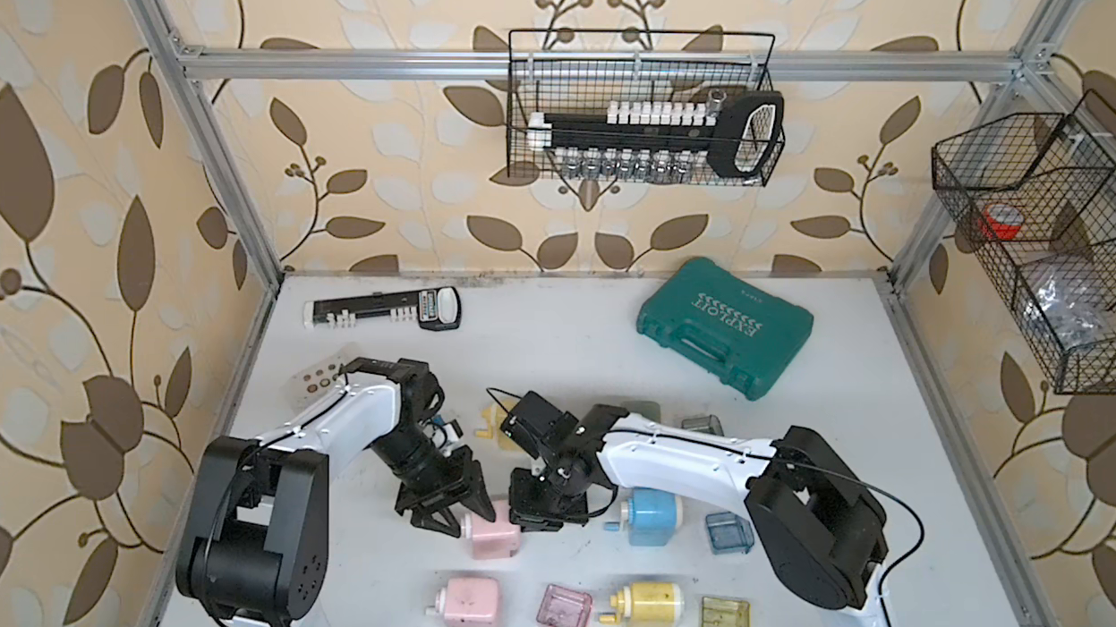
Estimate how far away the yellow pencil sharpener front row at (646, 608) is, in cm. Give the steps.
Opposite edges: (609, 608), (684, 608)
Physical size ≈ 8.8 cm
Size in pixels = 684 - 609 = 75 px
Focal length ≈ 660 px
Depth = focal length · physical size / size in pixels = 660 · 8.8 / 75 = 77.4 cm
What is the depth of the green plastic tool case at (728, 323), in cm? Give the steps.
Opposite edges: (665, 284), (792, 362)
Physical size ≈ 25.0 cm
Size in pixels = √((792 - 665)² + (362 - 284)²) = 149 px
Depth = focal length · physical size / size in pixels = 660 · 25.0 / 149 = 110.7 cm
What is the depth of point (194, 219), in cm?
102.9
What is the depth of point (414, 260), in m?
1.236
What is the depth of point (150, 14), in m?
0.869
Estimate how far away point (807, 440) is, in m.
0.552
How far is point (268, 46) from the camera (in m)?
0.924
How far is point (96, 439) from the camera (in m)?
0.809
